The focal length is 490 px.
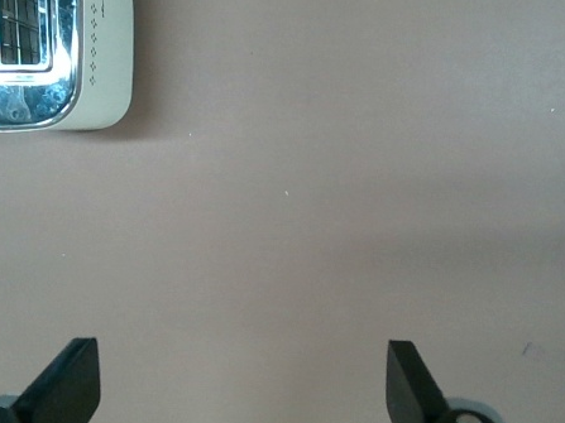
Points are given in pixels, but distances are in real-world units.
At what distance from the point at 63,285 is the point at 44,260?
41 mm

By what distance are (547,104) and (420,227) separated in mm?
216

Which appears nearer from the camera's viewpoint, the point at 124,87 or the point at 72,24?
the point at 72,24

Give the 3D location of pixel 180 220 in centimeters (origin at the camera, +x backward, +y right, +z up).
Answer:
(-62.1, -13.0, -1.1)

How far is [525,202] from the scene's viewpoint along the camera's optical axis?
24.30 inches

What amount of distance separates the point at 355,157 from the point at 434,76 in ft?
0.446

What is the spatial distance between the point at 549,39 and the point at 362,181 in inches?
11.09

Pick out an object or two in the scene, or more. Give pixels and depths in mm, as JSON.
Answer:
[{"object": "table", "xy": [244, 354], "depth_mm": 652}]

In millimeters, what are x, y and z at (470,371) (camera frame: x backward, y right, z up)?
(-656, 247, -210)

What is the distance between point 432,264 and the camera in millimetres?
631

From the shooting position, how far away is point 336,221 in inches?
24.45

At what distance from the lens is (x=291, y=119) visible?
599 millimetres

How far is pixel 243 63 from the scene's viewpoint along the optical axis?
1.925 ft

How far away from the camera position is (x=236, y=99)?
0.594 m

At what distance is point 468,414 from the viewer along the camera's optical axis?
10.9cm

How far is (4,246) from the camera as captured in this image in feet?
2.055
